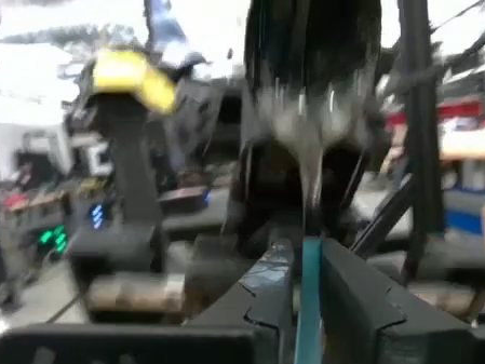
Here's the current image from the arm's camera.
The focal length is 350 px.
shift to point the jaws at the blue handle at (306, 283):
0.1 centimetres to the left, 0.2 centimetres down
